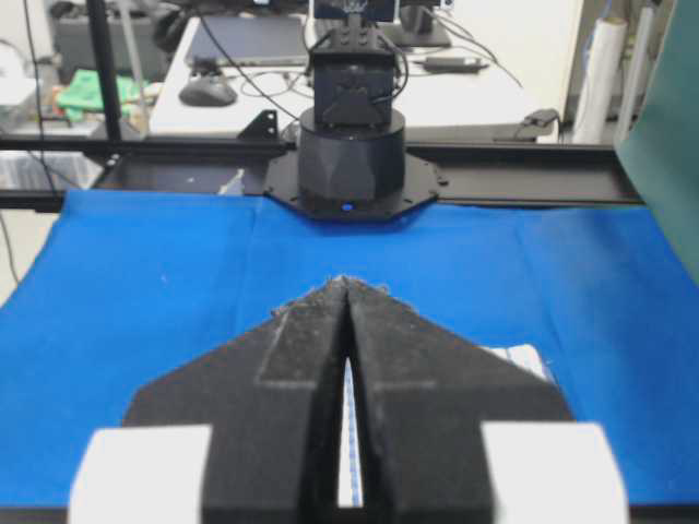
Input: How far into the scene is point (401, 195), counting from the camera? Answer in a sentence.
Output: The image puts point (401, 195) at a depth of 85.5 cm.
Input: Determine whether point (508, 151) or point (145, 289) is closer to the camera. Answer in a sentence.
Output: Of the two, point (508, 151) and point (145, 289), the one nearest the camera is point (145, 289).
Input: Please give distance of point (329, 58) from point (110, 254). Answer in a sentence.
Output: The segment joining point (329, 58) and point (110, 254) has a length of 30.8 cm.
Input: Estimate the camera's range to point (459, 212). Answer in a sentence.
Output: The z-distance from the camera to point (459, 212) is 86.4 cm.
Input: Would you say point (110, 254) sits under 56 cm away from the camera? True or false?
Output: False
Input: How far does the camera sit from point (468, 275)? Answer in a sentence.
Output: The range from the camera to point (468, 275) is 74.1 cm.
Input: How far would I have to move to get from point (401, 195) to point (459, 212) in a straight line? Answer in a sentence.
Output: A string stretched from point (401, 195) to point (459, 212) would measure 7.4 cm.
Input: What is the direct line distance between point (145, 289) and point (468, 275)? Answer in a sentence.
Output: A straight line from point (145, 289) to point (468, 275) would be 32.5 cm long.
